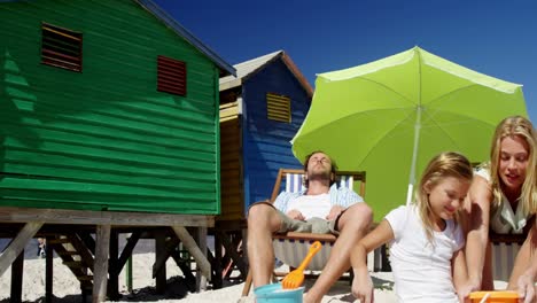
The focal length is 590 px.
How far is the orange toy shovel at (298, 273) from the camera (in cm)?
272.5
